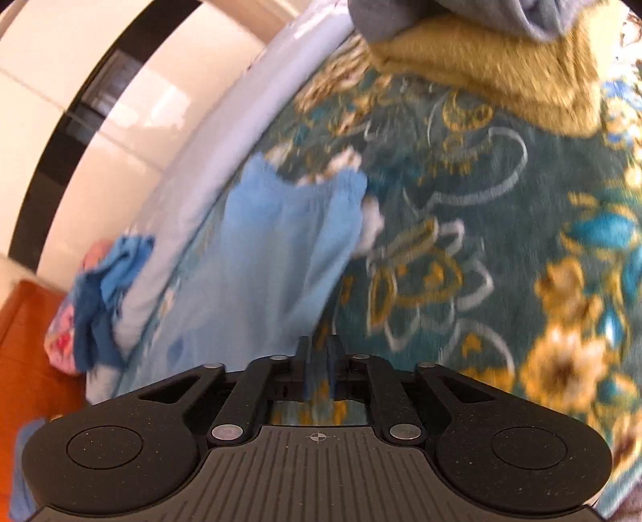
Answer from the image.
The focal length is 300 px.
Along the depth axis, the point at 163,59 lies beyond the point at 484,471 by 120.3 cm.
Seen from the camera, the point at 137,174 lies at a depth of 149.6 cm.
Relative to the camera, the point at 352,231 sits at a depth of 19.1 cm.
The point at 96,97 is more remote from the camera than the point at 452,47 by 253.8 cm.
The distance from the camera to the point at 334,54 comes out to 44.1 cm.
